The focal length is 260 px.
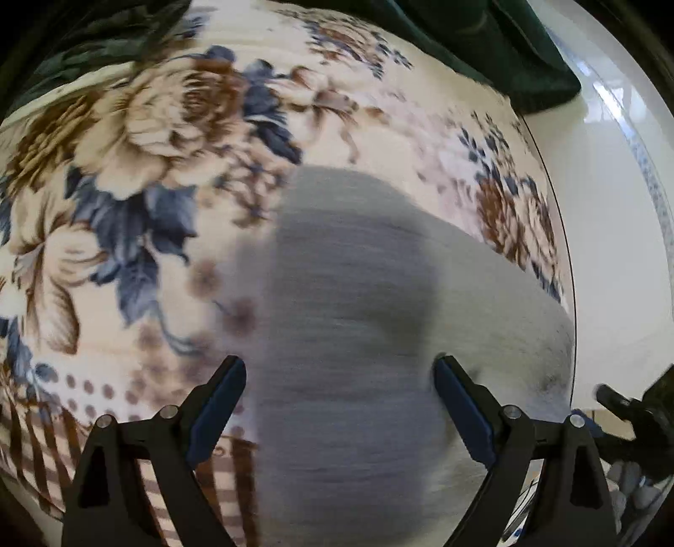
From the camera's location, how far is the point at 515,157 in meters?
0.40

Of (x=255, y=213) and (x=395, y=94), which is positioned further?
(x=395, y=94)

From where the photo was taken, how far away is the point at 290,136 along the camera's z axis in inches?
8.14

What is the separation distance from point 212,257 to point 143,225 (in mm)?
65

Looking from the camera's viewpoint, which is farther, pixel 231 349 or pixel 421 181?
pixel 421 181

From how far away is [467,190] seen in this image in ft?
0.96

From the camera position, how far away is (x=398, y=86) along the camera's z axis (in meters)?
0.28

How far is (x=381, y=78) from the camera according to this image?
27.3 centimetres

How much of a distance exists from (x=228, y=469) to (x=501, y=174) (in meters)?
0.53

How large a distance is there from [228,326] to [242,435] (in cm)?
8.1

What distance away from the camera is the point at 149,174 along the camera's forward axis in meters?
0.15

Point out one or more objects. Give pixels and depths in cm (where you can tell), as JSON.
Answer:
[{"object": "grey fluffy pants", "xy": [358, 336]}, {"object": "floral blanket", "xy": [139, 177], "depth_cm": 15.0}]

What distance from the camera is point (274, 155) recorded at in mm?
199

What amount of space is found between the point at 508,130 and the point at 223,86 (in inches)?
22.86

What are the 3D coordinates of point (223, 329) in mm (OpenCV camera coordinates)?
(-83, 29, 170)

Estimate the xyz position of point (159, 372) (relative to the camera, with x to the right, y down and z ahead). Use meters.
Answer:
(-0.127, 0.060, 0.146)

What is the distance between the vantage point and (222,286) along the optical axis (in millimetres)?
174

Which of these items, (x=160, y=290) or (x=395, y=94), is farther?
(x=395, y=94)
